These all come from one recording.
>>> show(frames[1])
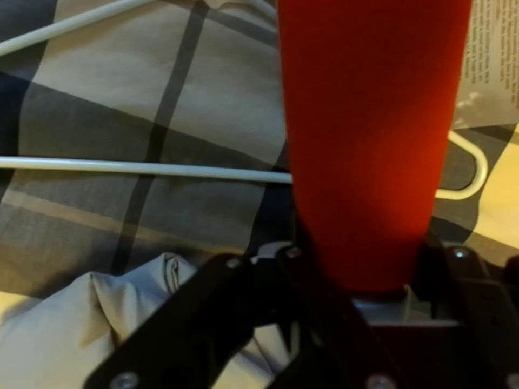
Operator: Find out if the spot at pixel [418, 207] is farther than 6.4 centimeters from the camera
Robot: Yep.
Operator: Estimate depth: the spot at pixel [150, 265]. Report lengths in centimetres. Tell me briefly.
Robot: It's about 25.0 centimeters away.
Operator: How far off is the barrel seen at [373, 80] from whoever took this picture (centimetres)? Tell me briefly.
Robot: It's about 9.7 centimeters away.
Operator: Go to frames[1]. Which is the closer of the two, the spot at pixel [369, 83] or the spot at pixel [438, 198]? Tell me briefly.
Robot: Going with the spot at pixel [369, 83].
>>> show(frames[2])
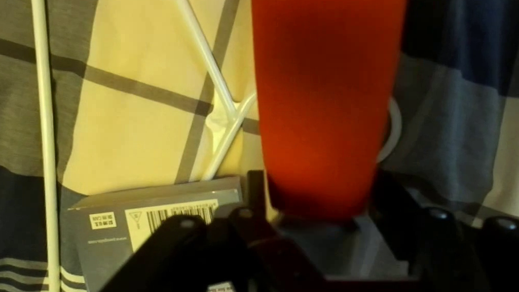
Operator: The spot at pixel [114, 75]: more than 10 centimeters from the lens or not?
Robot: Yep.
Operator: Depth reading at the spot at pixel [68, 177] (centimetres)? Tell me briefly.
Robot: That's 25.3 centimeters.
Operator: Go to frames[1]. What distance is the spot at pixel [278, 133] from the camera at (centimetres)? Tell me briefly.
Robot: Depth: 27.0 centimeters.
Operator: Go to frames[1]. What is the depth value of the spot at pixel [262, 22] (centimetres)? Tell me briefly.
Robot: 25.8 centimeters from the camera.
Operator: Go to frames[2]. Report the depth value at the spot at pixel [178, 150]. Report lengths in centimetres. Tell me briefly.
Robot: About 25.2 centimeters.
